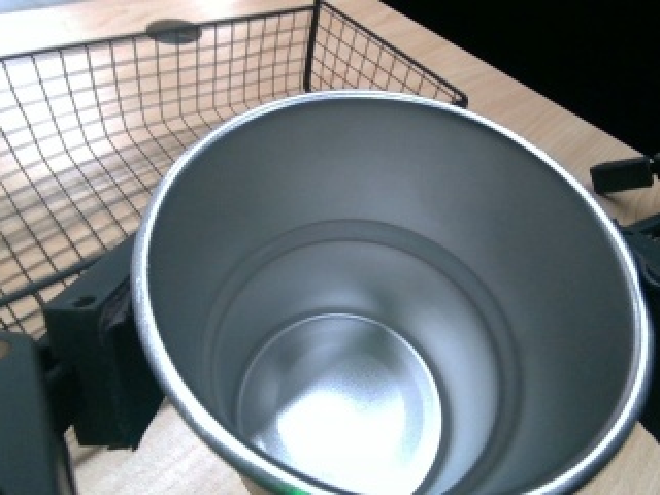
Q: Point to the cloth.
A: I can't see the cloth here.
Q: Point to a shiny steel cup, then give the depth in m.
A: (384, 300), 0.115 m
